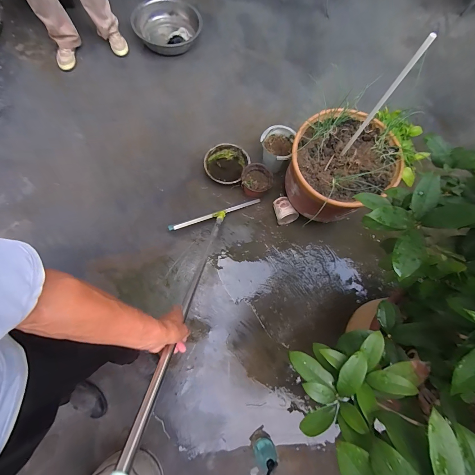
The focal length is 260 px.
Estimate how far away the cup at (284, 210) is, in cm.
136.4
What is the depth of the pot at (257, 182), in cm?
138.9
